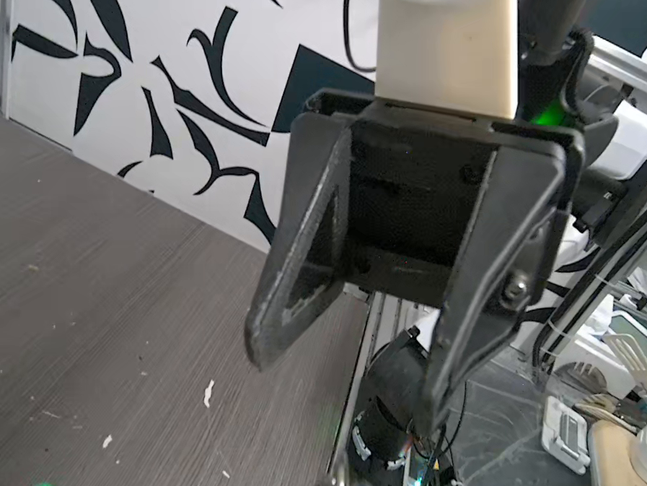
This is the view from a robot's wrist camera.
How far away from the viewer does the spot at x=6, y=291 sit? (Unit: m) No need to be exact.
0.55 meters
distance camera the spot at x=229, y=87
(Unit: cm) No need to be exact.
76 centimeters
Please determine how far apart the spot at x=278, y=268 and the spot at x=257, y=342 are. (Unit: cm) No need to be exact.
2 centimeters
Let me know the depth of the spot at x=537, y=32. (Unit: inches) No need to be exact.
8 inches
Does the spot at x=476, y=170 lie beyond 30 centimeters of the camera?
No
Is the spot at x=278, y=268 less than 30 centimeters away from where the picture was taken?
Yes
